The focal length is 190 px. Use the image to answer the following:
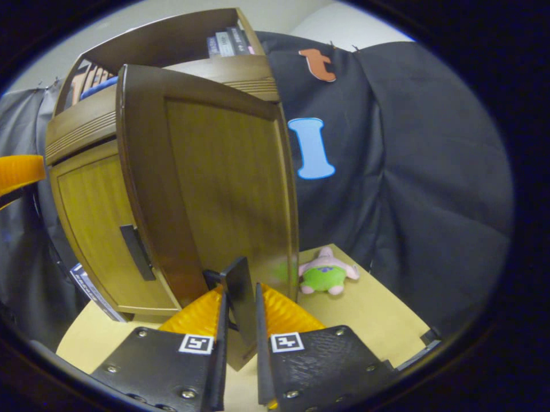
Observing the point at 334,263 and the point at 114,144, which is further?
the point at 334,263

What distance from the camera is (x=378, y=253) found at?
3.176ft

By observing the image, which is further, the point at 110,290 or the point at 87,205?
the point at 110,290

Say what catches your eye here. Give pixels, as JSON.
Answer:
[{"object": "light wooden table", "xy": [378, 314]}]

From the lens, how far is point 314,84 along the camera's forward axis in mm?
710

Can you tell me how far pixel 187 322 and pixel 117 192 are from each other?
0.307 metres

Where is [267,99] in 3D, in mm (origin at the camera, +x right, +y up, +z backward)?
(-3, 215, -277)

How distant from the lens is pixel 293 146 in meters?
0.751

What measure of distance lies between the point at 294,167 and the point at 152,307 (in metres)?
0.774

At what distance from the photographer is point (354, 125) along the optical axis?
0.777 m

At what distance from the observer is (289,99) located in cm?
70.9

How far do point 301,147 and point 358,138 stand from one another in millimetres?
328

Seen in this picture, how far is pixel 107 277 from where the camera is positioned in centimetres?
27.3

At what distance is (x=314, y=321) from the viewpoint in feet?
0.281

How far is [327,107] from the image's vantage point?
74.2 centimetres

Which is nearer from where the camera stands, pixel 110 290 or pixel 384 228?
pixel 110 290

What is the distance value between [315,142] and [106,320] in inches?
45.91

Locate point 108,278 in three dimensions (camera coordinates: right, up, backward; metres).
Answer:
(-0.394, -0.205, -0.274)
